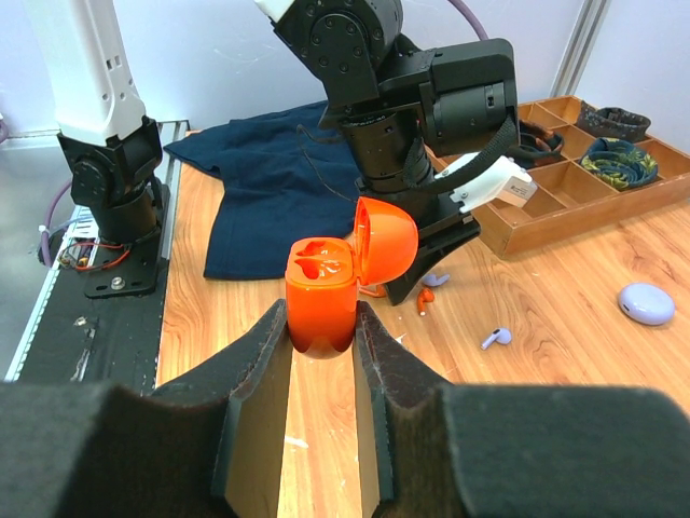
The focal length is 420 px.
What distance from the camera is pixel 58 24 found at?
32.2cm

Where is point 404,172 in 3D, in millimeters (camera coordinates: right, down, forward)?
(48, -63, 317)

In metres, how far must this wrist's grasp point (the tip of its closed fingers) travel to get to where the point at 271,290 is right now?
0.311

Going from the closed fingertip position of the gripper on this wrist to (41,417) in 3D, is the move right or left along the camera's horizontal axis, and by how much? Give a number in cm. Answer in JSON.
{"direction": "left", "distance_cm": 1.7}

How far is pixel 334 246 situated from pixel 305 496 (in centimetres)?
25.3

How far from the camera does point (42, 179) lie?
59.5 cm

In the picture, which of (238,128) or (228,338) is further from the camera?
(238,128)

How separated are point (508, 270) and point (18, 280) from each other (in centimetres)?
54.5

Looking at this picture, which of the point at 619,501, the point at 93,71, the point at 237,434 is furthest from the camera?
the point at 93,71

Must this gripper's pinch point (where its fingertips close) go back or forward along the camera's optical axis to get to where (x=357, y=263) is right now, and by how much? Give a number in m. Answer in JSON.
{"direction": "back", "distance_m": 0.030}

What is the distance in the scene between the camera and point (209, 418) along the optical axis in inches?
2.09

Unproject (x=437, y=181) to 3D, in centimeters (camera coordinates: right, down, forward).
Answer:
(7.2, -5.6, 31.6)

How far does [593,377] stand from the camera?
382mm

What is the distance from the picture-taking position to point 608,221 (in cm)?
54.0

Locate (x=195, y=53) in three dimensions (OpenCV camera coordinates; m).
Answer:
(-0.234, -0.325, 0.667)

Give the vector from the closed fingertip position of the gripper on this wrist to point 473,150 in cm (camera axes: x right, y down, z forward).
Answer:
(9.8, -9.3, 14.1)

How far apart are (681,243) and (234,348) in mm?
623

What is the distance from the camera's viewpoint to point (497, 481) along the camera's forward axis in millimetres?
30

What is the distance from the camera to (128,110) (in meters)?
0.390

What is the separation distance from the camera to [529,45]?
0.770 m

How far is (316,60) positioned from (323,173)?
1.007 ft

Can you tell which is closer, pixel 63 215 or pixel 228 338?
pixel 228 338

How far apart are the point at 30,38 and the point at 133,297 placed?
45.9 cm

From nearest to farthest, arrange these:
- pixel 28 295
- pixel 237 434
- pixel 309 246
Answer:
1. pixel 237 434
2. pixel 309 246
3. pixel 28 295

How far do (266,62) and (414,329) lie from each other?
0.524 m

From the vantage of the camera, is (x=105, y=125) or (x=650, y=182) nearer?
(x=105, y=125)

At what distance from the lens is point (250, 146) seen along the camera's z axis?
0.652 m
